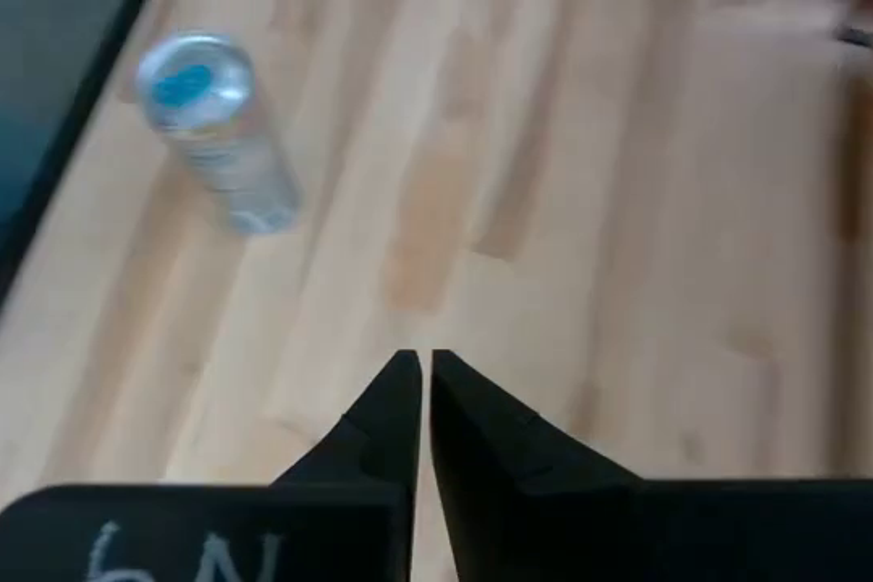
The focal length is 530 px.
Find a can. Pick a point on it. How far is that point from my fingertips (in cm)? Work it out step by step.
Where the fingertips would meet: at (430, 380), depth ≈ 10.9 cm
Can: at (199, 97), depth ≈ 22.9 cm
Ahead = object depth - fingertip depth = 22.9 - 10.9 = 12.0 cm
Right of the fingertips ≈ -9.0 cm
Down from the fingertips ≈ -10.3 cm
Straight-line distance = √(ahead² + right² + down²) = √(12.0² + (-9.0)² + (-10.3)²) = 18.2 cm
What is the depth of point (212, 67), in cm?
23.3
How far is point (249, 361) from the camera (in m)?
0.335
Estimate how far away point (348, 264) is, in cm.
35.0
